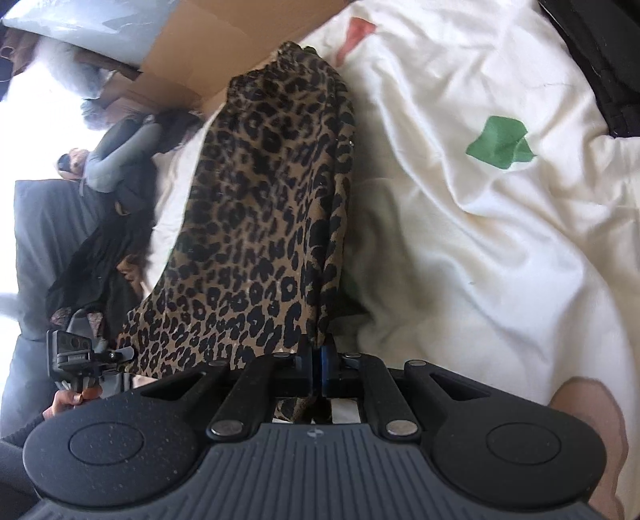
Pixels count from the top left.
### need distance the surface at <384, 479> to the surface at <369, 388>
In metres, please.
0.035 metres

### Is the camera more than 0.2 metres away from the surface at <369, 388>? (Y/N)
N

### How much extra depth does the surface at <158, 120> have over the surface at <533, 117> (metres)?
0.542 metres

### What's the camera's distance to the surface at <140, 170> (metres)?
0.572 metres

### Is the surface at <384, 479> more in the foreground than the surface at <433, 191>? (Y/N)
Y

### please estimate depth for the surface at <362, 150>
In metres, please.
0.209 metres

